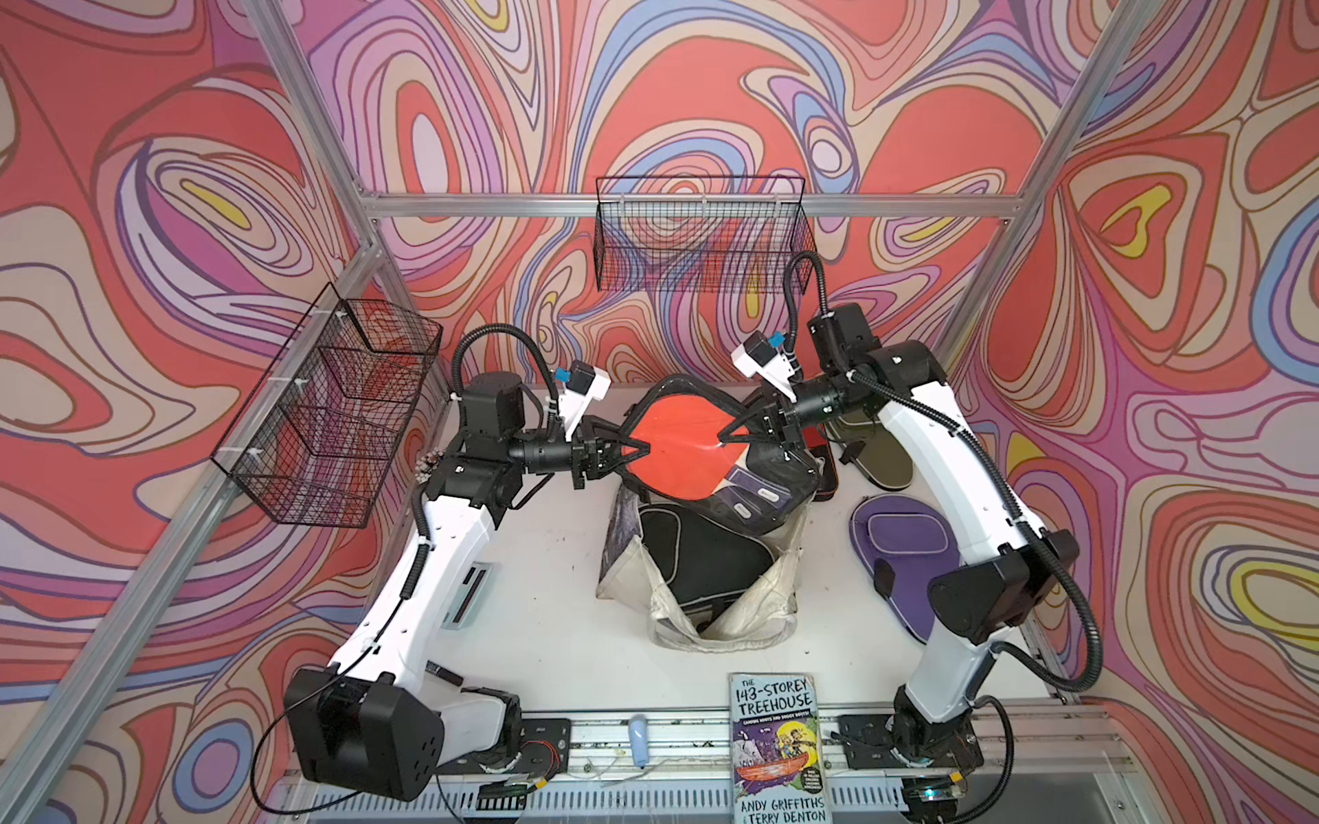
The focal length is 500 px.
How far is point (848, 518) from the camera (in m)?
0.98
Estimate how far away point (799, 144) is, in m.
0.86
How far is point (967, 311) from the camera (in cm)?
107.2
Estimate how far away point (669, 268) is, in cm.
103.4
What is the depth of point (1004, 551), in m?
0.46
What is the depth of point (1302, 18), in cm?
52.2
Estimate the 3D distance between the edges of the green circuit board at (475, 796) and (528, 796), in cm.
7.4
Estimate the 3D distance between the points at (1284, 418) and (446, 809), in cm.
112.1
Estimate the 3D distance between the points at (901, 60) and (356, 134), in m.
0.87
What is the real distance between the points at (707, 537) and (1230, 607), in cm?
66.6
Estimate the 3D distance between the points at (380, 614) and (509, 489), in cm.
17.4
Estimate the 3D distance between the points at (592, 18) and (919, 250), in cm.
71.5
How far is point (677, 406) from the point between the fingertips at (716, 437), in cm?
7.6
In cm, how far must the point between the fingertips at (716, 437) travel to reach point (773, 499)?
12.9
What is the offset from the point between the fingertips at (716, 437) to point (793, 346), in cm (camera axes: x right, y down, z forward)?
8.5, -10.9, -7.3
